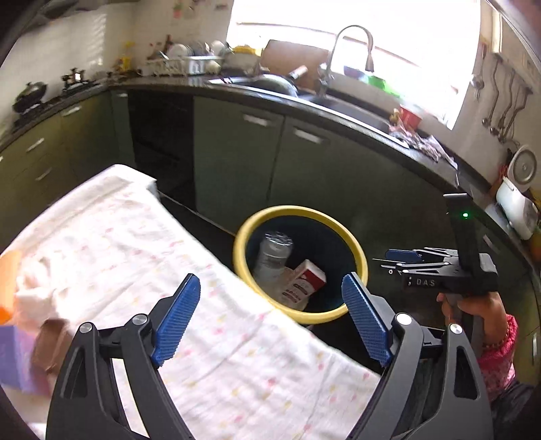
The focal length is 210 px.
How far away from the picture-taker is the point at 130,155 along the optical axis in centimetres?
116.2

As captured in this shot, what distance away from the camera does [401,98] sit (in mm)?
753

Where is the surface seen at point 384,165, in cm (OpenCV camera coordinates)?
(34.5, -17.2, 52.9)

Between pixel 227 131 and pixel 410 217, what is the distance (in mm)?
720

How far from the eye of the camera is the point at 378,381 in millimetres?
162

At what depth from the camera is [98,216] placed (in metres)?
0.250

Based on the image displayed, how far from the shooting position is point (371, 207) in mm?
632

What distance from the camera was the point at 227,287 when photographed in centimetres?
22.3

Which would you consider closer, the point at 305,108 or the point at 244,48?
the point at 305,108

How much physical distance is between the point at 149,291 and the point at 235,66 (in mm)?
1310

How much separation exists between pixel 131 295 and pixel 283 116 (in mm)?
618

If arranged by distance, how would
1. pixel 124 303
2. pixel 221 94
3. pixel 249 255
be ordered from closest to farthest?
1. pixel 124 303
2. pixel 249 255
3. pixel 221 94

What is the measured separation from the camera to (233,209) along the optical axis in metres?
0.971

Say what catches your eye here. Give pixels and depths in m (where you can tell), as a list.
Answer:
- brown cup (51, 342)
- table (237, 355): 0.172 m

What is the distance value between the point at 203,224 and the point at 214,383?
105.4 centimetres

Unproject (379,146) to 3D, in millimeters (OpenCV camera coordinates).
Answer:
(317, -221, 503)

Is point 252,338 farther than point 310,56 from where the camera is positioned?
No

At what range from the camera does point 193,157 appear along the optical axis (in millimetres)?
889
